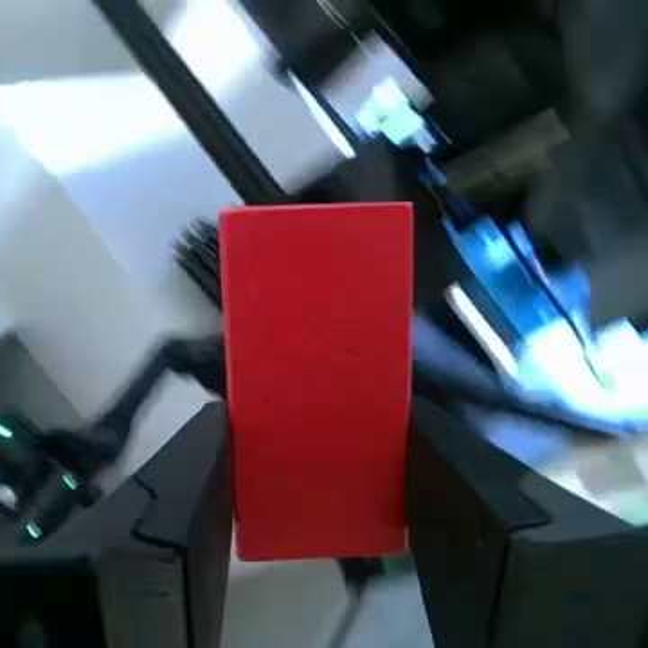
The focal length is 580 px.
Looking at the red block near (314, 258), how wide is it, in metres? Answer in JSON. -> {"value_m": 0.029}
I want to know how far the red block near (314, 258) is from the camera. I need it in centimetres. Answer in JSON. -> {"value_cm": 9.0}
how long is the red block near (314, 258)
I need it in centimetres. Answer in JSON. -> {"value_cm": 5.8}
